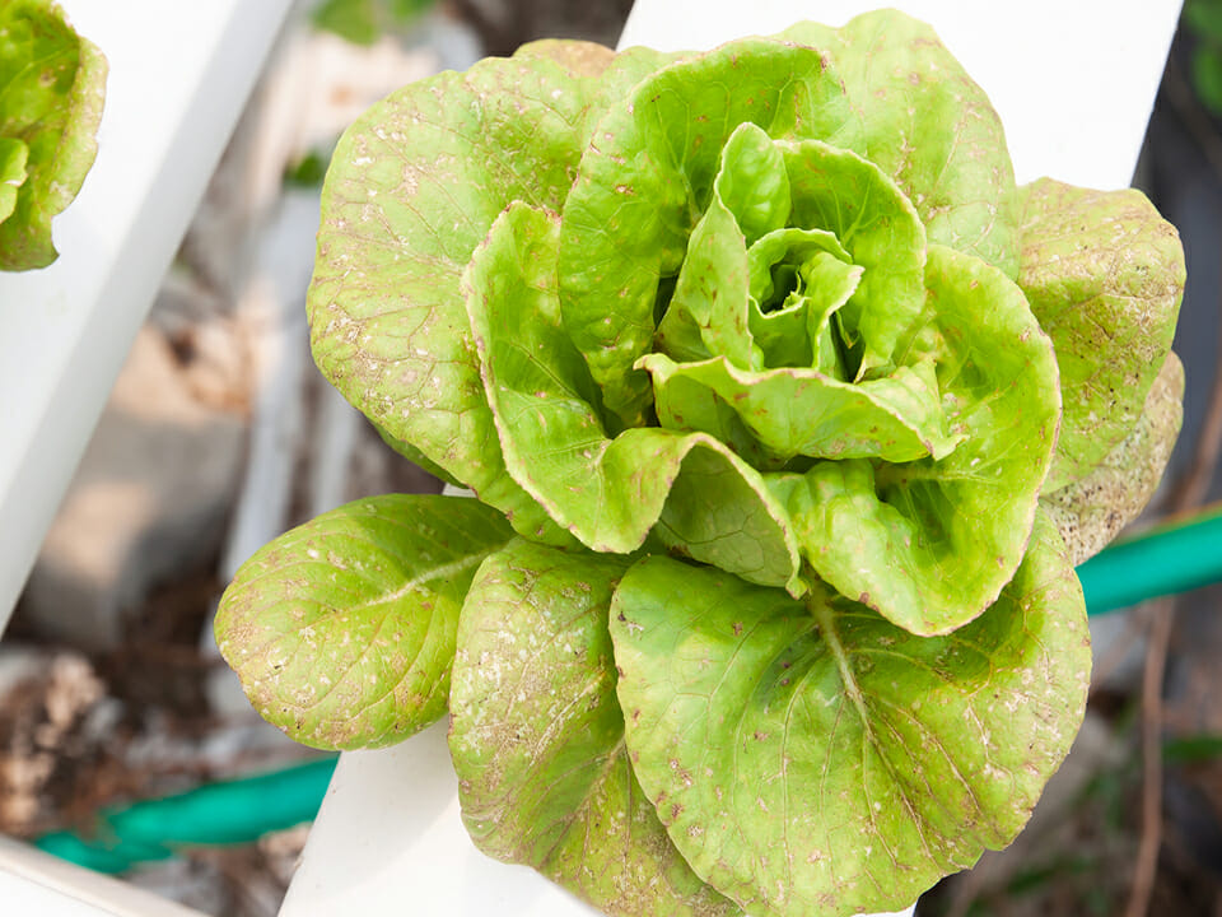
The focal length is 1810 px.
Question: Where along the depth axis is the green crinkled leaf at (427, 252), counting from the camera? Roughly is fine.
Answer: The depth is 376 millimetres.

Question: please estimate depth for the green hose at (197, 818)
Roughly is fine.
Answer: The camera is 520 millimetres from the green hose at (197, 818).

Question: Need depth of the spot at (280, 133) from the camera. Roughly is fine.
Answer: The spot at (280, 133) sits about 660 millimetres away.

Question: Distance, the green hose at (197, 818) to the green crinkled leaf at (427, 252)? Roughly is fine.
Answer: The distance is about 221 millimetres.

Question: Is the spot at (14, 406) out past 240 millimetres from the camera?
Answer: yes

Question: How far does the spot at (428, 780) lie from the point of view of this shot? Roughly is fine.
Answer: Depth: 429 millimetres.

